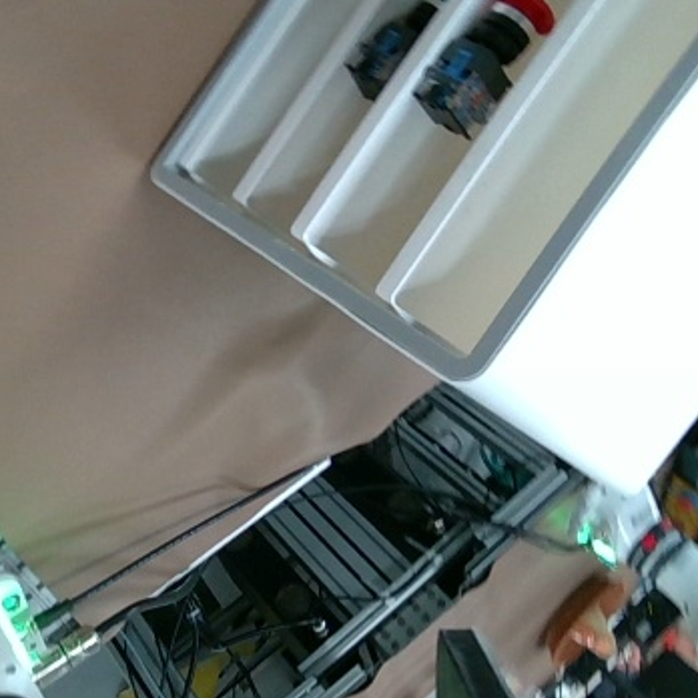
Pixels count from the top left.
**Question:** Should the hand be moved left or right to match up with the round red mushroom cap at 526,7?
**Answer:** right

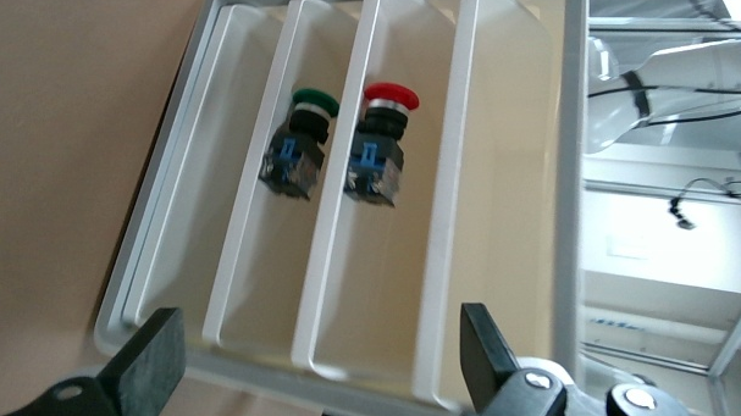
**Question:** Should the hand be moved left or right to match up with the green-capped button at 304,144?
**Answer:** left

